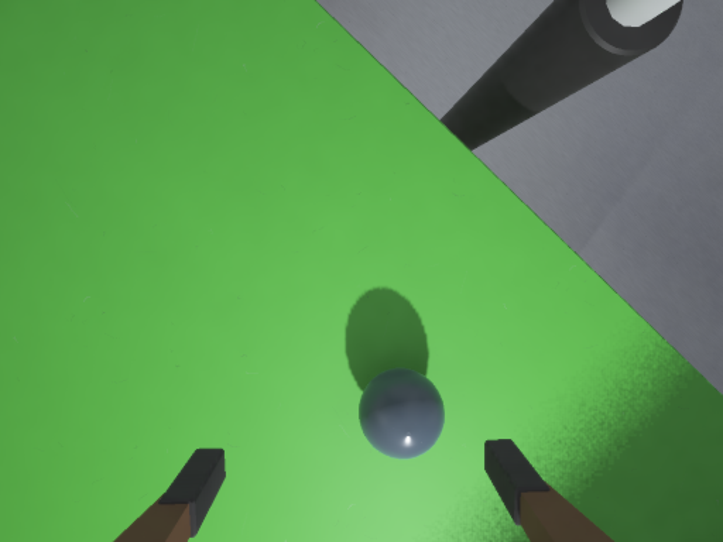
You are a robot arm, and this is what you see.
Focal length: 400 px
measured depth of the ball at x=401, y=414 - 30.3cm.
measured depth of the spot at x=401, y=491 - 38.6cm.
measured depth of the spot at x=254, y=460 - 37.4cm.
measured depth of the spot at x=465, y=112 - 62.2cm.
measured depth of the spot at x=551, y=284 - 36.9cm.
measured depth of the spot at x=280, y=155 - 34.3cm.
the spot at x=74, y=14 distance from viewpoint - 32.1cm.
